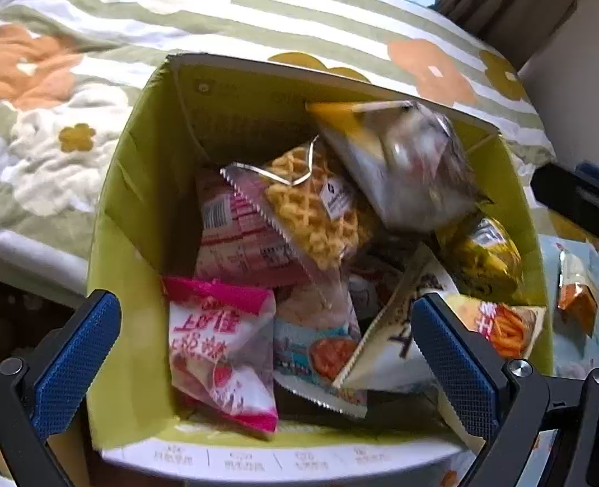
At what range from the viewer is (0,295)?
685 mm

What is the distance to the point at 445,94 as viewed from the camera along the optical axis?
0.795m

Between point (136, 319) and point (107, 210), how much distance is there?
6.8 centimetres

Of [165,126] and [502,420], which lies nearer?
[502,420]

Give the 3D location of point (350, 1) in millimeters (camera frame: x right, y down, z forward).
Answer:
(167, -689, 815)

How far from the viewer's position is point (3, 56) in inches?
15.56

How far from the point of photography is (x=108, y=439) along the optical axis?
12.3cm

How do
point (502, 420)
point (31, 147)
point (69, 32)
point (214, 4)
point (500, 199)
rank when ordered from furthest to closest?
point (214, 4) > point (69, 32) > point (31, 147) > point (500, 199) > point (502, 420)

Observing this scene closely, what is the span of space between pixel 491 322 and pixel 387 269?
0.089m

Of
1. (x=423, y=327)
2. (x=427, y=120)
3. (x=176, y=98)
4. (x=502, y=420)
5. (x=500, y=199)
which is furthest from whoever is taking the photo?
(x=500, y=199)

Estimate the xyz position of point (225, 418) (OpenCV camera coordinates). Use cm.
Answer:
(-5.0, 12.9, 22.4)

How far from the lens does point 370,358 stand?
0.660 feet

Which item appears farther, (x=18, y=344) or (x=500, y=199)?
(x=18, y=344)

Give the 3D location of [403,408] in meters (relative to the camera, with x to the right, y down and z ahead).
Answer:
(0.093, 0.147, 0.270)

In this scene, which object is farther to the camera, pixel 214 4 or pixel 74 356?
pixel 214 4

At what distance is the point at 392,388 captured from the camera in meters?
0.194

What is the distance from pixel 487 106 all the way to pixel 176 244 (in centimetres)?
94.8

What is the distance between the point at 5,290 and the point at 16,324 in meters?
0.103

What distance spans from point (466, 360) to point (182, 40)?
30.10 inches

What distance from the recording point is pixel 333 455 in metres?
0.170

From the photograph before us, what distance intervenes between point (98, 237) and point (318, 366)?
159mm

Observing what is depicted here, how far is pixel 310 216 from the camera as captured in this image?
0.688ft

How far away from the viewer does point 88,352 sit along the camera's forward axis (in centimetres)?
8.2
